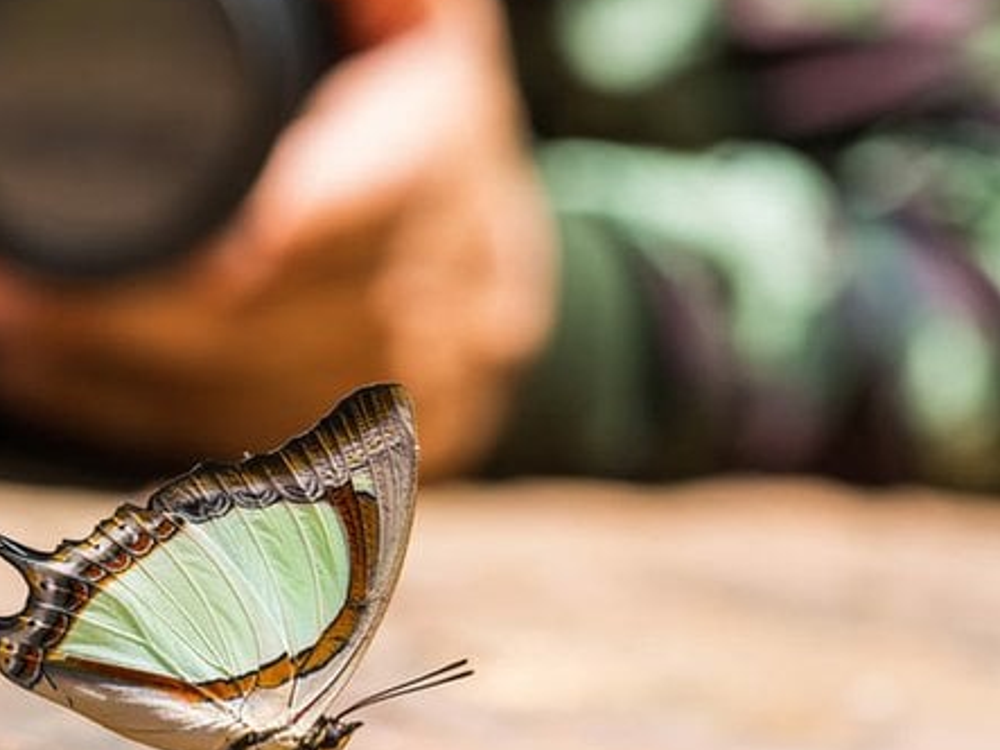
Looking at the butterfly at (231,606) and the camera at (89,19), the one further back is the camera.
